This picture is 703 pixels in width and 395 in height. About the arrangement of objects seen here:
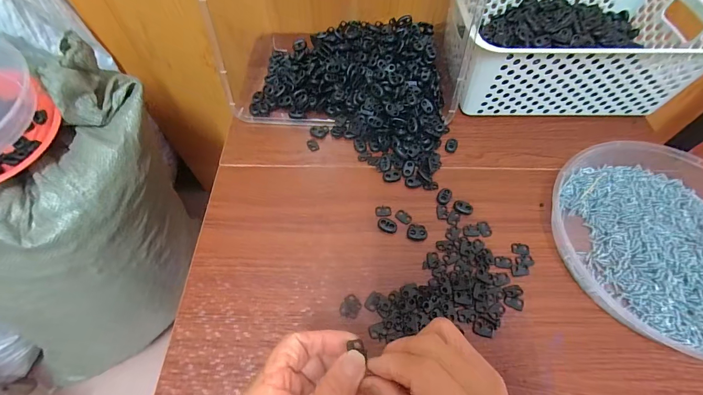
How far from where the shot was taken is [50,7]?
19.88 inches

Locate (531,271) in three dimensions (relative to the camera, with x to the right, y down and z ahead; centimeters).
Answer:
(18.8, 7.7, 33.9)

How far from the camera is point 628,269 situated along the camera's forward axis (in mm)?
335

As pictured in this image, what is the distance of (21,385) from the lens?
28.38 inches

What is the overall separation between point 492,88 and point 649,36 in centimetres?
28.9

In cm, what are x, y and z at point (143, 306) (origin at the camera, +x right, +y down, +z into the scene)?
(-37.5, 19.6, 58.6)

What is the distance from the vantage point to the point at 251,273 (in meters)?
0.341

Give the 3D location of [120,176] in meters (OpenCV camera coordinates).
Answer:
(-0.329, -0.030, 0.464)

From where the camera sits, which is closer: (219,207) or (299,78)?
(219,207)

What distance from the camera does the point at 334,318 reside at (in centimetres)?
31.6

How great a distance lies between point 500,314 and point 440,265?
2.82 inches

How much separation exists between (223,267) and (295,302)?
84 millimetres

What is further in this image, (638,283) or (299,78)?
(299,78)

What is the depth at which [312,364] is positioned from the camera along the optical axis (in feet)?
0.753

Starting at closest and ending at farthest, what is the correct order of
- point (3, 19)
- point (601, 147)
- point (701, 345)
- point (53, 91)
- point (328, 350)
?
point (328, 350)
point (701, 345)
point (601, 147)
point (53, 91)
point (3, 19)

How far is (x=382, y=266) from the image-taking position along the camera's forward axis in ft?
1.126

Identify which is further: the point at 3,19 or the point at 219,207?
the point at 3,19

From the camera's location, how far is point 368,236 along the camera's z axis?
363mm

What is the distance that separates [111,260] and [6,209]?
0.448ft

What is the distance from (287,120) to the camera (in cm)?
44.5

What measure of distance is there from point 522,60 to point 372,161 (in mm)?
205

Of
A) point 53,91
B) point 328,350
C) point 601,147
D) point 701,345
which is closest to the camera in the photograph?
point 328,350

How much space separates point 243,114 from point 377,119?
183 mm
